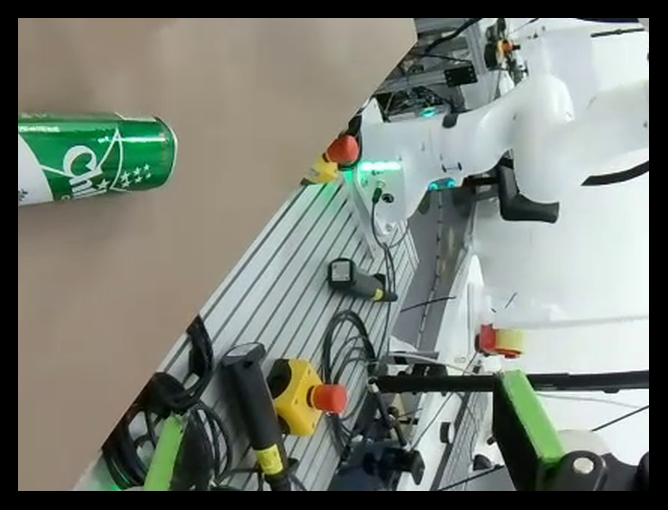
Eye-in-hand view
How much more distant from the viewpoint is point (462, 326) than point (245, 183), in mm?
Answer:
About 750 mm.
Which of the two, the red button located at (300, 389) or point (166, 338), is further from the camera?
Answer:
Probably the red button located at (300, 389).
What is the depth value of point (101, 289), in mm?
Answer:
Approximately 343 mm.
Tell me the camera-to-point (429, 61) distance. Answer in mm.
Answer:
It's about 2826 mm away.
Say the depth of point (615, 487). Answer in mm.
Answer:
Estimated at 90 mm.
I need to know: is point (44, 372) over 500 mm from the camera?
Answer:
No
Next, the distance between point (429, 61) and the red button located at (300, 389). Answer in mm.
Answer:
Estimated: 2529 mm.
